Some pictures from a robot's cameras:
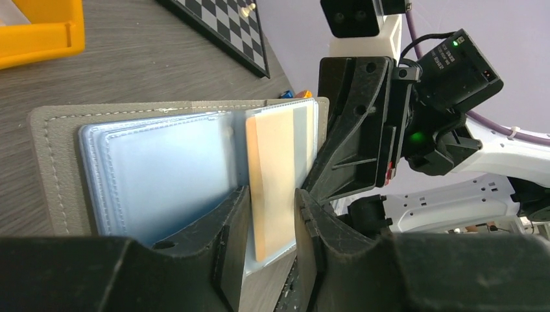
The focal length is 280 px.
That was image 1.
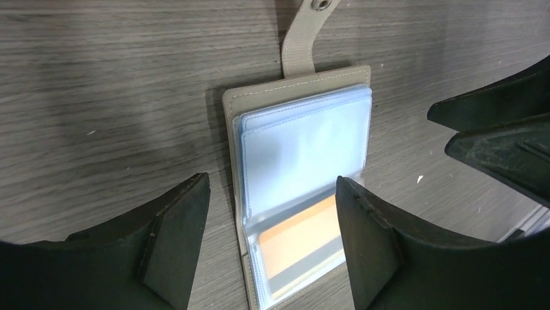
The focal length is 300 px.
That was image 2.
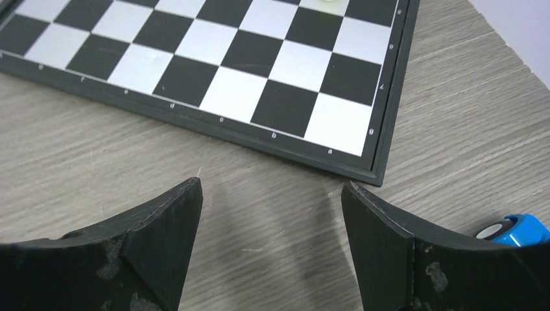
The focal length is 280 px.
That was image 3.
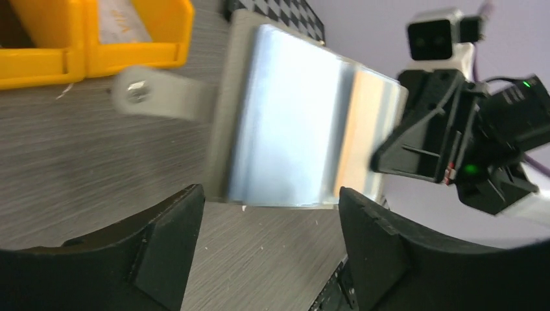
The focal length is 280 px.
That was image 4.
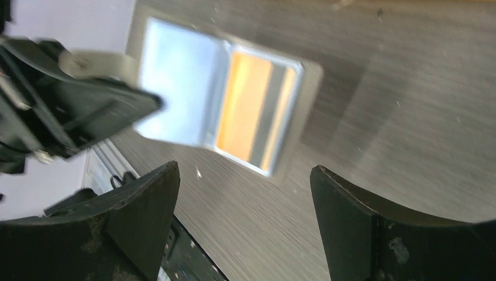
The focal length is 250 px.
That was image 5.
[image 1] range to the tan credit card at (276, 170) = 0.16 m.
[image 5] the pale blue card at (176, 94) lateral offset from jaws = Left: 0.06 m.
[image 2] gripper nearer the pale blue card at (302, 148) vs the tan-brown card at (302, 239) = The pale blue card.
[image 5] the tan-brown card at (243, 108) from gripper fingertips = 0.07 m.
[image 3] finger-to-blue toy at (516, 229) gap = 0.13 m.
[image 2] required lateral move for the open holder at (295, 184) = Right.
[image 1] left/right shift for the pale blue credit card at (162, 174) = Left: 0.04 m.
